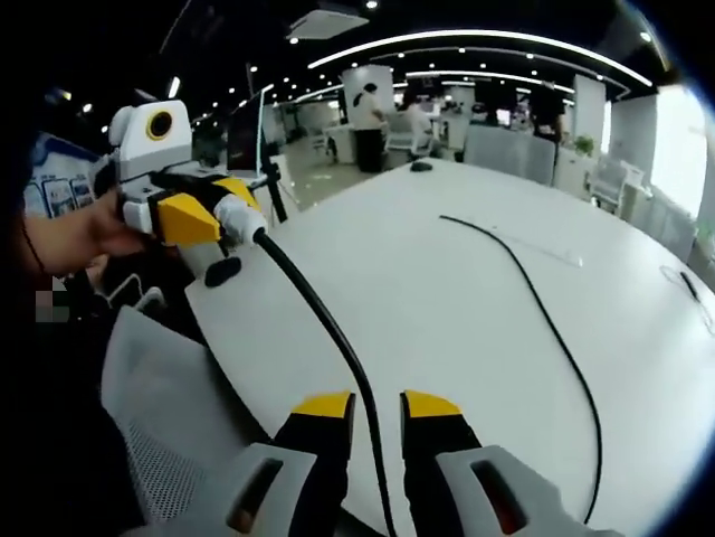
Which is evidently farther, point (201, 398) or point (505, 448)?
point (201, 398)

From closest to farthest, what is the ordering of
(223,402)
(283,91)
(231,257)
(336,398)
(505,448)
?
(336,398) < (505,448) < (223,402) < (231,257) < (283,91)

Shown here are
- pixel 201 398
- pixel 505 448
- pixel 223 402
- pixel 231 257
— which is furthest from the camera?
pixel 231 257

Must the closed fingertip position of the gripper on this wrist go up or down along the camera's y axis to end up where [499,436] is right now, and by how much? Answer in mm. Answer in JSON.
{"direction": "down", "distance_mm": 114}

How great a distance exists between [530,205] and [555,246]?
0.827 ft

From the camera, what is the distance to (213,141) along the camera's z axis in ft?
12.321

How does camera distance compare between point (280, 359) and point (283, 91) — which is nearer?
point (280, 359)

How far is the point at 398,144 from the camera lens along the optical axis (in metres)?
2.747

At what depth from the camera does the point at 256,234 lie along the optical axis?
0.100 metres

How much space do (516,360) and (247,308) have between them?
0.440 m

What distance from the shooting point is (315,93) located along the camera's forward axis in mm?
4434

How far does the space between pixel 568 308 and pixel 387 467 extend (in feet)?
1.242

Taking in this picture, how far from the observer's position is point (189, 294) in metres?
0.436

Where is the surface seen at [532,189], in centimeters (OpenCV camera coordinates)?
(65.8, -35.9, 73.2)

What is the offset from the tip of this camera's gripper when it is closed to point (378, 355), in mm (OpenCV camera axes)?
(9, 38, 172)

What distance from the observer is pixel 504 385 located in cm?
23.7

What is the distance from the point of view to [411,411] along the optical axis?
83 mm

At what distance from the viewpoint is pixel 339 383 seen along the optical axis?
0.271 metres

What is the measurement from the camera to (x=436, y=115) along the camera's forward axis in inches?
110.23

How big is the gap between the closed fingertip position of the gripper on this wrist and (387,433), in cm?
14.1

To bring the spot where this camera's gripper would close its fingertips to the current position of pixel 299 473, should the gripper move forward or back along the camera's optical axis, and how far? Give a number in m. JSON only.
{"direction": "back", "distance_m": 0.081}

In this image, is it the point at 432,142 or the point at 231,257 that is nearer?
the point at 231,257

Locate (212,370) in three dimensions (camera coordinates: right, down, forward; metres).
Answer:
(-0.248, 0.146, 0.297)

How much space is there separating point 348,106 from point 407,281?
585.9 cm

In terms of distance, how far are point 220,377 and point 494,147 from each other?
1.282 m

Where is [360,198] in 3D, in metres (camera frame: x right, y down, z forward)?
(-0.025, -0.253, 0.713)

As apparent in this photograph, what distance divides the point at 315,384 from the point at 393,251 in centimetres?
29.9
